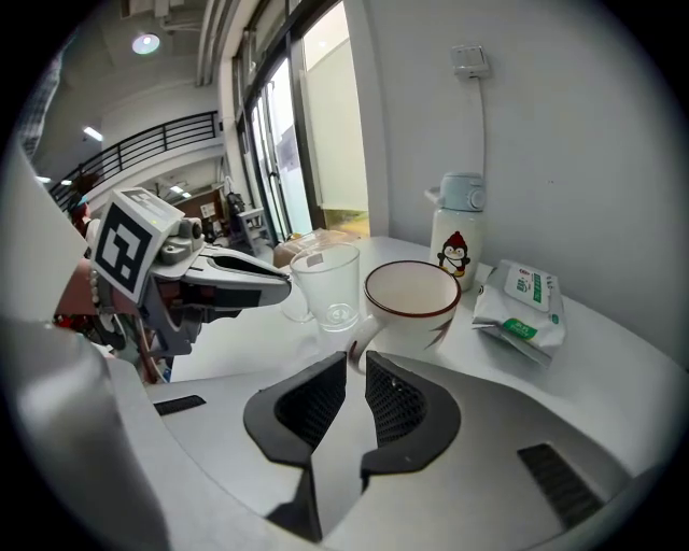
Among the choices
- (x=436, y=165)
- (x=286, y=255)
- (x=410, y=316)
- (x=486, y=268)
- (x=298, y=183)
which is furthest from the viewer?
(x=298, y=183)

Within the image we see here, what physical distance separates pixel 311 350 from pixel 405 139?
22.47 inches

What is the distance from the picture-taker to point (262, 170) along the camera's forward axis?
6.728 feet

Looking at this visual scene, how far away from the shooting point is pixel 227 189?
2480 mm

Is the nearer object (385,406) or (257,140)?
(385,406)

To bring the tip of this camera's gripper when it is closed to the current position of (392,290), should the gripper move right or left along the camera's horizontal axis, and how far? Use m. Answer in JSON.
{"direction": "right", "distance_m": 0.044}

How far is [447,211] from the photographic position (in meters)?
0.204

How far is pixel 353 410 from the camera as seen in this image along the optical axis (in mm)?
122

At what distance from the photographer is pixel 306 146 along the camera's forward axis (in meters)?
1.134

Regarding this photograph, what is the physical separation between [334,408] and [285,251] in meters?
0.699

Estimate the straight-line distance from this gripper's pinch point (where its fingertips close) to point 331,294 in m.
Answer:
0.079

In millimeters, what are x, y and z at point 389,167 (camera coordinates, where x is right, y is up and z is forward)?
(124, 344, 466)

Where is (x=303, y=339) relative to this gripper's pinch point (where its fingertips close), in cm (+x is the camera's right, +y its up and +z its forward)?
(-5.7, -3.6, 9.9)

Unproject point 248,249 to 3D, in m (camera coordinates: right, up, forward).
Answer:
(-2.009, 0.476, 2.857)

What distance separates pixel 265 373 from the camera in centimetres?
16.0

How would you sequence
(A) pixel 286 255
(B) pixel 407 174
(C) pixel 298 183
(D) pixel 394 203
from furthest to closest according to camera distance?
(C) pixel 298 183 → (A) pixel 286 255 → (D) pixel 394 203 → (B) pixel 407 174

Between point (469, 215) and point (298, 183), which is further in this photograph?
point (298, 183)

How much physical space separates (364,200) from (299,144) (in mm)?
820

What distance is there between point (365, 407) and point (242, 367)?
15.6 cm

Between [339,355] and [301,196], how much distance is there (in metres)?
1.729

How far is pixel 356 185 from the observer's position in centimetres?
99.7

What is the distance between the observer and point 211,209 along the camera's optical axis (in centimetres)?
310.9

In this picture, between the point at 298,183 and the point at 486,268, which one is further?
the point at 298,183

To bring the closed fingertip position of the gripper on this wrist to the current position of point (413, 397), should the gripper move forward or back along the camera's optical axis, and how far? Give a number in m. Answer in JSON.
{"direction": "back", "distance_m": 0.047}

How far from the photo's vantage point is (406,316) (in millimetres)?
109

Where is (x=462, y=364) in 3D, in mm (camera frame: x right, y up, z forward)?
(120, -98, 141)

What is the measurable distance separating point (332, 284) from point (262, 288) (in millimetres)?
71
